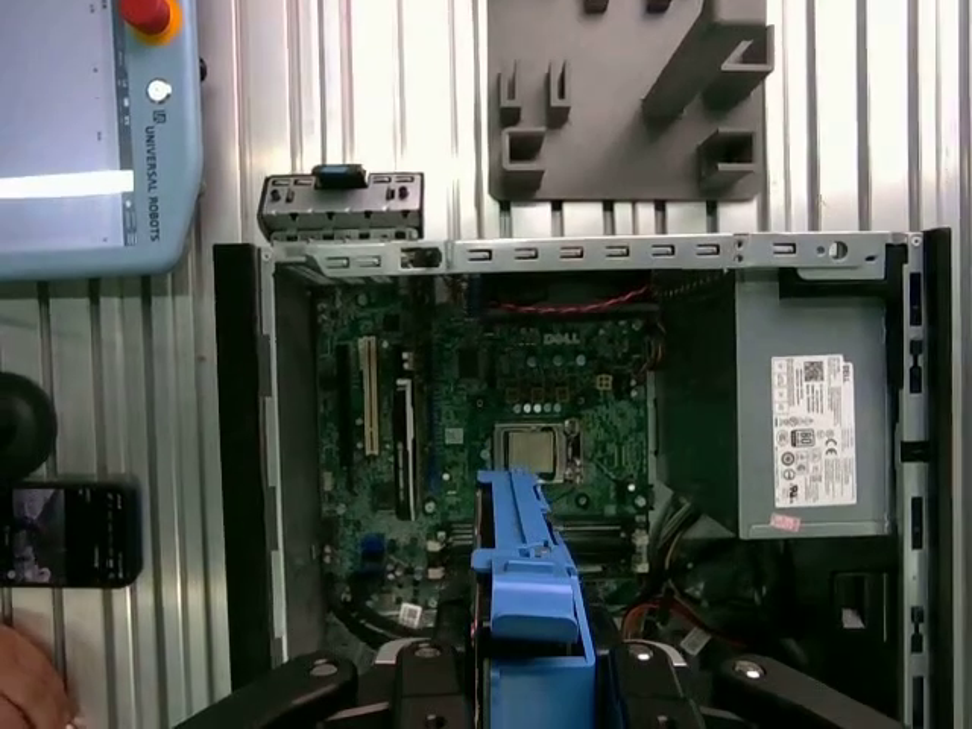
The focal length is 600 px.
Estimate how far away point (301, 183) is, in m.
0.333
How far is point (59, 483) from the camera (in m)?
0.450
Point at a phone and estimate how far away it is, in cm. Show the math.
Pixel: (72, 532)
Edges: (71, 482), (71, 586)
Apparent span = 586 - 482 = 104 px
Real span: about 8.0 cm
Depth = focal length * real span / apparent span = 600 * 8.0 / 104 = 46.2 cm
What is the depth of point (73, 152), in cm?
42.1
